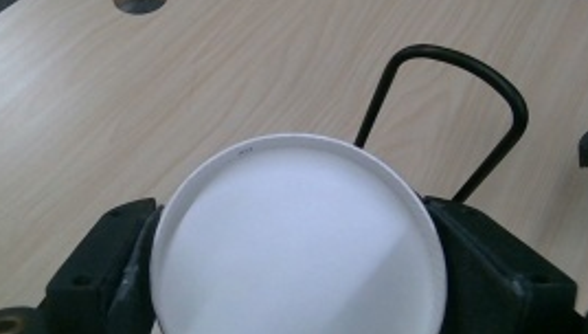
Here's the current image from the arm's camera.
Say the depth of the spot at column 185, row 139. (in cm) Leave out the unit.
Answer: 34.6
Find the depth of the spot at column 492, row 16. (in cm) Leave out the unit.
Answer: 45.7
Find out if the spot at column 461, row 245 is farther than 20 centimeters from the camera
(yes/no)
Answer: no
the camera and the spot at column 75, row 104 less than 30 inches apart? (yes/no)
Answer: yes
